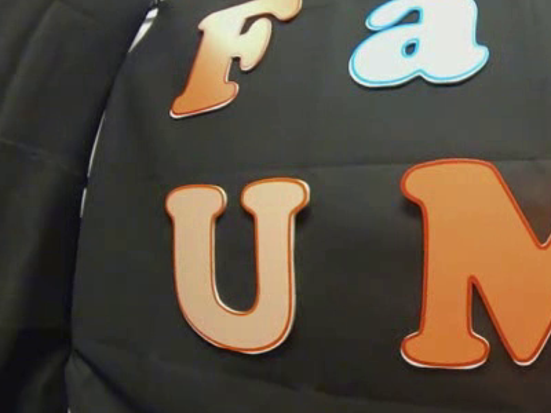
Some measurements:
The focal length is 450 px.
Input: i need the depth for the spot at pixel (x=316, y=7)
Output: 806 millimetres
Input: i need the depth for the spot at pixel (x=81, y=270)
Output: 1074 millimetres
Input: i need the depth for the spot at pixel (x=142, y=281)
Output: 940 millimetres
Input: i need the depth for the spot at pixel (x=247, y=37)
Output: 890 millimetres
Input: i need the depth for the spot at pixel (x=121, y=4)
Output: 1146 millimetres
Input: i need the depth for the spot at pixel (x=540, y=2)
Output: 565 millimetres
